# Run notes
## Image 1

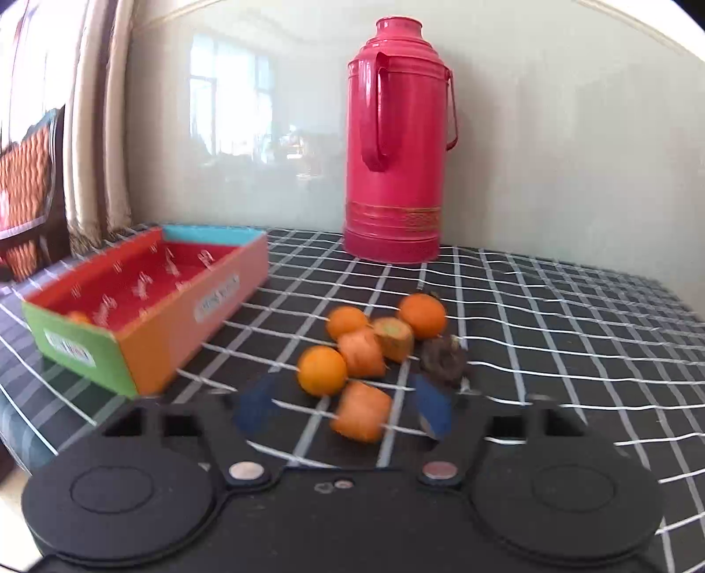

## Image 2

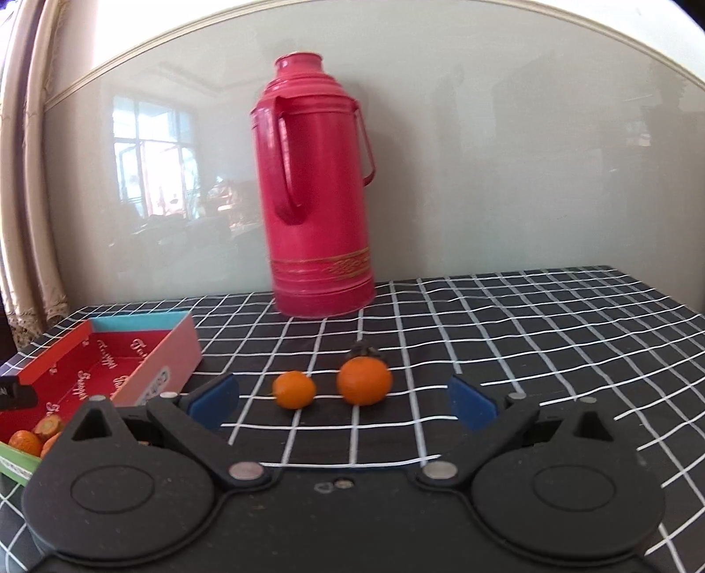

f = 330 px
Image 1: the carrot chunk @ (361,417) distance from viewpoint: 16.5 cm
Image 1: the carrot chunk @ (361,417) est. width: 2.9 cm
